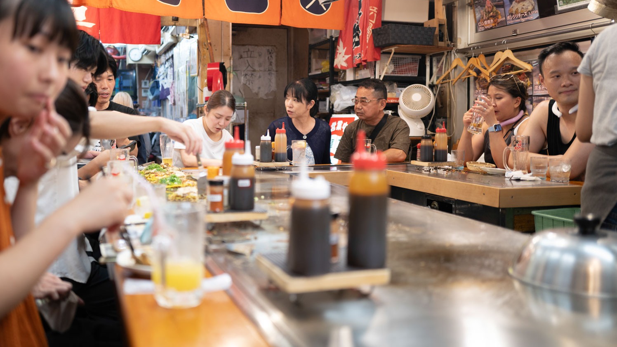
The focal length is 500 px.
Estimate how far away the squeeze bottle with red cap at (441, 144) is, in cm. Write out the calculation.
Endpoints: (441, 127), (441, 162)
True size ~ 30.0 cm
Size in pixels = 162 - 127 = 35 px
Depth = focal length * true size / size in pixels = 500 * 30.0 / 35 = 428.6 cm
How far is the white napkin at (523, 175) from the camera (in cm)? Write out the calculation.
Endpoints: (504, 176), (541, 178)
True size ~ 24.9 cm
Size in pixels = sqrt((541 - 504)**2 + (178 - 176)**2) = 37 px
Depth = focal length * true size / size in pixels = 500 * 24.9 / 37 = 336.5 cm
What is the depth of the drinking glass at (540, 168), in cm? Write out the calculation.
Endpoints: (542, 156), (543, 180)
True size ~ 15.8 cm
Size in pixels = sqrt((543 - 542)**2 + (180 - 156)**2) = 24 px
Depth = focal length * true size / size in pixels = 500 * 15.8 / 24 = 329.2 cm
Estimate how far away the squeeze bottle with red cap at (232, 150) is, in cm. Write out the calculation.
Endpoints: (236, 125), (229, 175)
True size ~ 21.0 cm
Size in pixels = sqrt((236 - 229)**2 + (175 - 125)**2) = 50 px
Depth = focal length * true size / size in pixels = 500 * 21.0 / 50 = 210.0 cm
